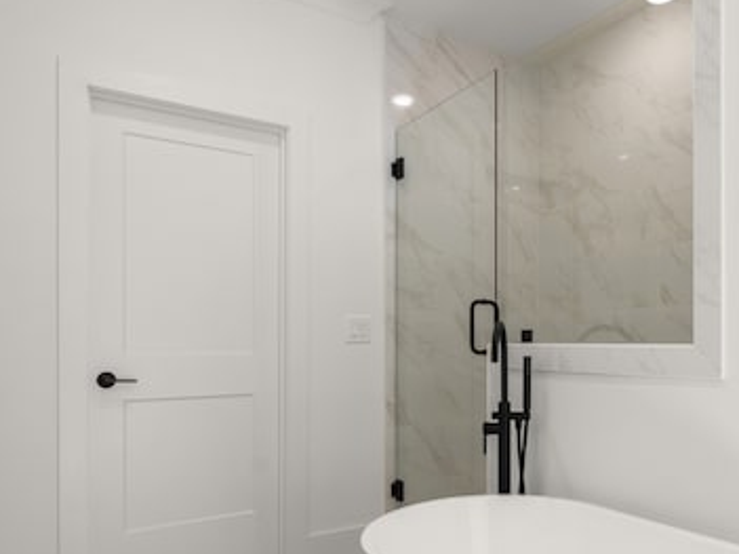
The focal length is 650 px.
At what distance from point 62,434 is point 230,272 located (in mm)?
877

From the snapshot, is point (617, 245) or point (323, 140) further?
point (323, 140)

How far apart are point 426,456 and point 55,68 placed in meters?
2.09

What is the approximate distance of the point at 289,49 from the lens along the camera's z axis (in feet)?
10.1

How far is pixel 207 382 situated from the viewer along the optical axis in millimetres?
2855

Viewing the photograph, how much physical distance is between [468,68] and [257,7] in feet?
3.68

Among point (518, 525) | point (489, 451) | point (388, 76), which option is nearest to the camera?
point (518, 525)

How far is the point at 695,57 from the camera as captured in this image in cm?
163

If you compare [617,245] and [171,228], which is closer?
[617,245]

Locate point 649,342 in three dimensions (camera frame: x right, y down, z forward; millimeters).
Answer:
(865, 199, 1872)

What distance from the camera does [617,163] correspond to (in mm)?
2501

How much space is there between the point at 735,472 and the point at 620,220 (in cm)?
120

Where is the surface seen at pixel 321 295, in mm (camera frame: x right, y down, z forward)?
(-201, 94, 3028)

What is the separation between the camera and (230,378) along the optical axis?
290cm

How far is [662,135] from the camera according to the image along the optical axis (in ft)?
7.43

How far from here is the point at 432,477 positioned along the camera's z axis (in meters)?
2.91

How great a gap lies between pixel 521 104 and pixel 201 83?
1.36m

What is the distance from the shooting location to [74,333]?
2.56 meters

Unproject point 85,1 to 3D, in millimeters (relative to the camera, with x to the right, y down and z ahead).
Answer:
(-1008, -999, 2720)

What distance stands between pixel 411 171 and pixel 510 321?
39.0 inches

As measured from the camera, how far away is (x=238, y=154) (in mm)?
3011

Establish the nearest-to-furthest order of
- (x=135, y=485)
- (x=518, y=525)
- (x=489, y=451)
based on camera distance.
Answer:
(x=518, y=525) < (x=489, y=451) < (x=135, y=485)
